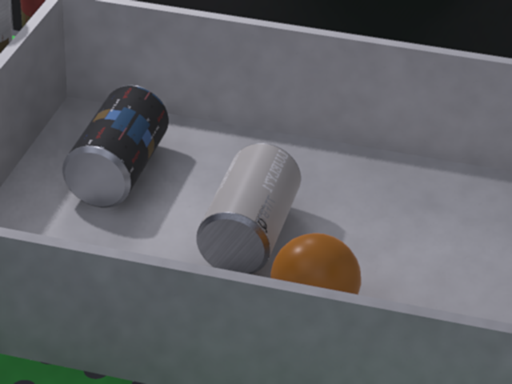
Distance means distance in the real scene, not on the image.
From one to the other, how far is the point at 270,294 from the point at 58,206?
0.340 metres

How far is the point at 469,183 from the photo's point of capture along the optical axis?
1382mm

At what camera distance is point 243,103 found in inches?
56.66

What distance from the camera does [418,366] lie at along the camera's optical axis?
1.057m

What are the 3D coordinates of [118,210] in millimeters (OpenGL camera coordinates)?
(-127, -17, -1328)

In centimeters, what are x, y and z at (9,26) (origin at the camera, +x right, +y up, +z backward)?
(-23.6, 15.9, -137.4)

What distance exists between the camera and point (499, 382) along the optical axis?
1.046m

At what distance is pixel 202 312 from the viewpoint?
108.3cm

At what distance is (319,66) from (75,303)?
0.403 m

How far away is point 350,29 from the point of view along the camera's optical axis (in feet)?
11.287

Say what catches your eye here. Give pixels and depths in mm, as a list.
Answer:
- can (116, 146): 1302 mm

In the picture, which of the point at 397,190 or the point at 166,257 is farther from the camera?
the point at 397,190

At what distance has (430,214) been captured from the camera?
52.69 inches

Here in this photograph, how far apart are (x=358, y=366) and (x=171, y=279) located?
154 millimetres

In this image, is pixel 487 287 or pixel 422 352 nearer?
pixel 422 352

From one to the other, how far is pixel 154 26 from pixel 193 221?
0.717 feet

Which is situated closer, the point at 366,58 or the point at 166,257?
the point at 166,257

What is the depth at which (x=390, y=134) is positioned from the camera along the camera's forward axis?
4.642ft
